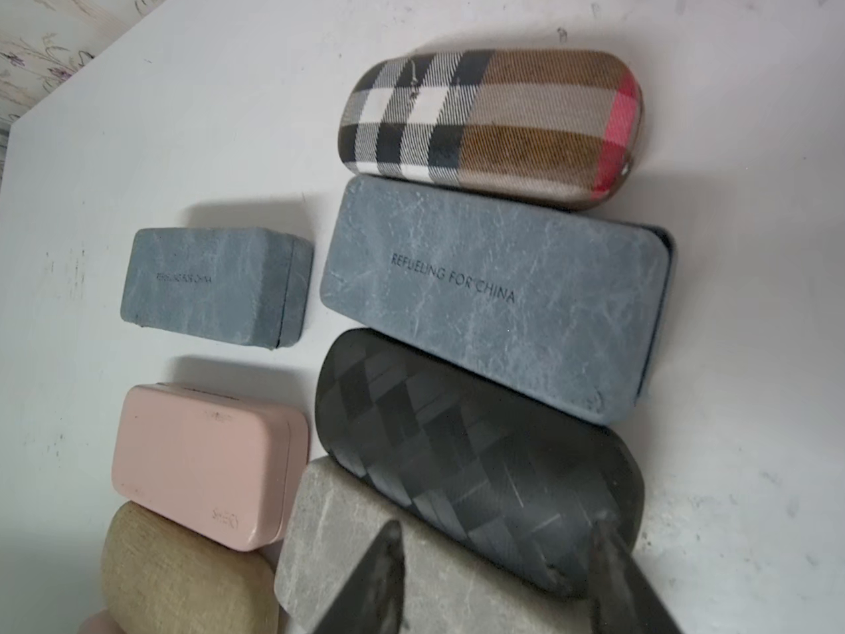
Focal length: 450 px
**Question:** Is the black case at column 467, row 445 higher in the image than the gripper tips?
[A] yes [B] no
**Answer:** [A] yes

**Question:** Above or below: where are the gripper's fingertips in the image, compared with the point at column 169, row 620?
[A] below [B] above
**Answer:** [B] above

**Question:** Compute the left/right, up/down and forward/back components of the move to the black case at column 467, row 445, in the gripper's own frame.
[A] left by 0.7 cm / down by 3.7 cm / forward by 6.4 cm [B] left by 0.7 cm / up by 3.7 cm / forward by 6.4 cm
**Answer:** [A] left by 0.7 cm / down by 3.7 cm / forward by 6.4 cm

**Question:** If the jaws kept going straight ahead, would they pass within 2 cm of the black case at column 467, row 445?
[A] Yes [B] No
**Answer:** [B] No

